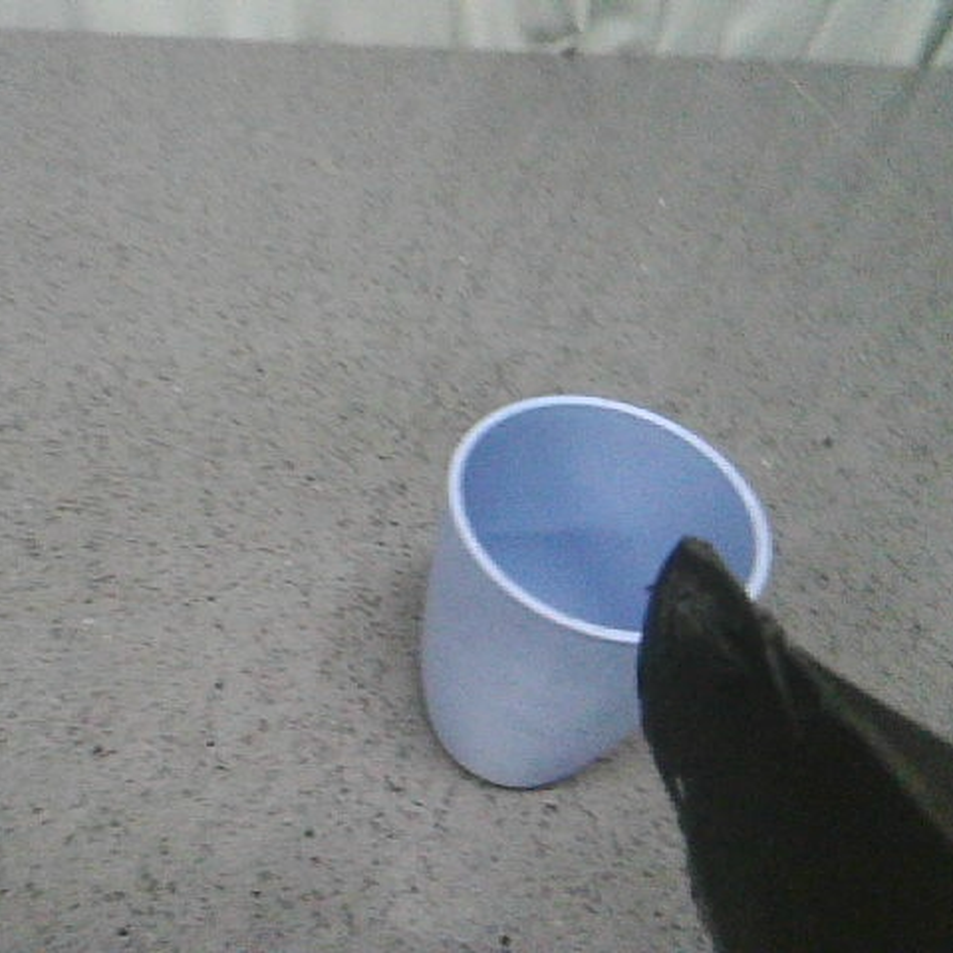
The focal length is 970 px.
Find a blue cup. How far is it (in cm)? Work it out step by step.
Location: (572, 491)
Opposite edges: (427, 711), (690, 432)
Size in the image = √((690 - 427)² + (711 - 432)²) = 383 px
Real size ≈ 11.2 cm
Depth = focal length · real size / size in the image = 970 · 11.2 / 383 = 28.4 cm
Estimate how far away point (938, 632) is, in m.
0.348
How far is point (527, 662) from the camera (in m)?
0.231
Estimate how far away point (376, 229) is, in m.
0.506
